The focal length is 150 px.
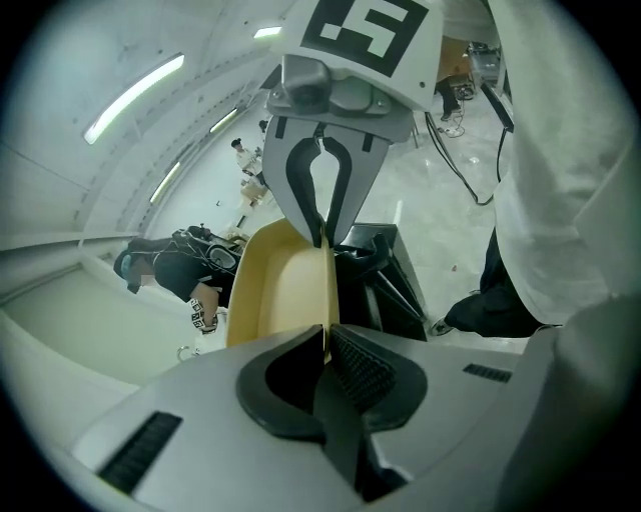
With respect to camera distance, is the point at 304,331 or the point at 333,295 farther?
the point at 333,295

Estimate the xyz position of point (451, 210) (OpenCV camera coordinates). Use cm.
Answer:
(116.6, -39.0, 109.8)

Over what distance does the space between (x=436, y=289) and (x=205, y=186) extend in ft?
18.447

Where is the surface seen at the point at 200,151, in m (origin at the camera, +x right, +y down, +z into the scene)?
(-3.652, -3.082, 3.297)

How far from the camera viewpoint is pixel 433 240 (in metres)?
1.110

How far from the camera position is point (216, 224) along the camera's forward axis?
4.028m

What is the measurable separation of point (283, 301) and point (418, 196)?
67.65 inches

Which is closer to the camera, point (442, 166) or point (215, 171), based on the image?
point (442, 166)

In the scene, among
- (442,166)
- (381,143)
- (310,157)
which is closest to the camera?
(381,143)

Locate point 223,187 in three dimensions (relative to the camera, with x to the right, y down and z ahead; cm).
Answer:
(-302.0, -203.5, 395.5)

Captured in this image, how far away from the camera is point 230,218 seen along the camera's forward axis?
426.7 centimetres

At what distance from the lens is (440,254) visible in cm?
103.0

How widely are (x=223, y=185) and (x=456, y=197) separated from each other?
17.610ft

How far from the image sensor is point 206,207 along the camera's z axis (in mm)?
3801

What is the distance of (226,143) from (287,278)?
5.616 metres

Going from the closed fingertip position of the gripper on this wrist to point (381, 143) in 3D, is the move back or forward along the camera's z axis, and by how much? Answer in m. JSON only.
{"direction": "back", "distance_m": 0.023}

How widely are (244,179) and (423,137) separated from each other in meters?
4.684

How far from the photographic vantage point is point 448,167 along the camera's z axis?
126.3cm

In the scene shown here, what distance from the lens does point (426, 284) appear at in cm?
100.7

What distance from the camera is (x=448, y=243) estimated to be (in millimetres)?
1019

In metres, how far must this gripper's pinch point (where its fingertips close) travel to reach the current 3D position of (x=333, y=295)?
0.027

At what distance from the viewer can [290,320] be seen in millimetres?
168

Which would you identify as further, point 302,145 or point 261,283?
point 261,283

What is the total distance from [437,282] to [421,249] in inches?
12.28

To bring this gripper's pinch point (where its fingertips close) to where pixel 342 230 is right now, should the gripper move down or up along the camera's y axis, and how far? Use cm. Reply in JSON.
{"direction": "up", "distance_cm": 7.3}

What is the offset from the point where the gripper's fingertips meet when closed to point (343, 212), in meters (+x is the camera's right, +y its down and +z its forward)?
(0.008, -0.086, 0.006)

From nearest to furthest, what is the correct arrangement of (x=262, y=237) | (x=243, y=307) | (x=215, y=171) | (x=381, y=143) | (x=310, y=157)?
(x=381, y=143) < (x=310, y=157) < (x=243, y=307) < (x=262, y=237) < (x=215, y=171)
